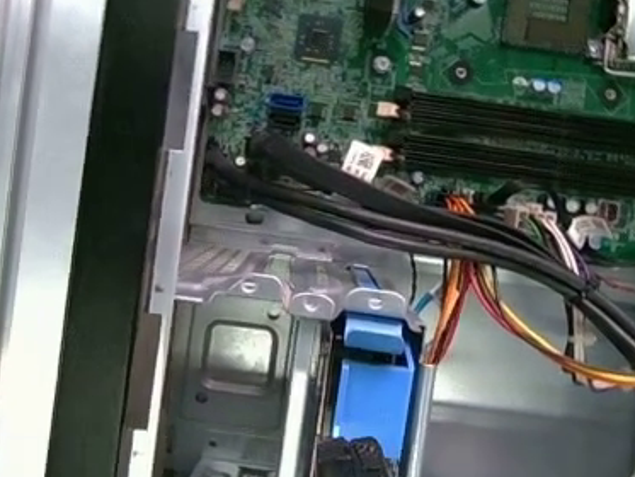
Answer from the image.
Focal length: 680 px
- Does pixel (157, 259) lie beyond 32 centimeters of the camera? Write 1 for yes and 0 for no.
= 0
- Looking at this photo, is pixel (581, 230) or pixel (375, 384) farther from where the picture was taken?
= pixel (581, 230)
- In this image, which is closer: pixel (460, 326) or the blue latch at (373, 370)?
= blue latch at (373, 370)
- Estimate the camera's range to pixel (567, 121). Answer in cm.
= 32.4
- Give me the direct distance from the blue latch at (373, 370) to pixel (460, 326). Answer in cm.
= 17.0
